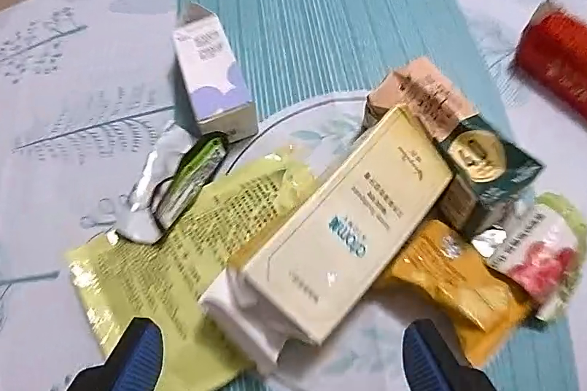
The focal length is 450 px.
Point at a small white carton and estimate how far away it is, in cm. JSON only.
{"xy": [211, 76], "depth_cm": 27.6}
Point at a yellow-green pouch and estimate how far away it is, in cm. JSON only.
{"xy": [165, 284], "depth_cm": 25.7}
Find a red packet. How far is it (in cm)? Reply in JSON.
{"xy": [576, 68], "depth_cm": 25.7}
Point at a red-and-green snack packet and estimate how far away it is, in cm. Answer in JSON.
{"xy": [543, 256], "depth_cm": 22.6}
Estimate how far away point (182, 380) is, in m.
0.24
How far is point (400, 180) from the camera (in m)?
0.23
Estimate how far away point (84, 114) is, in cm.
32.3
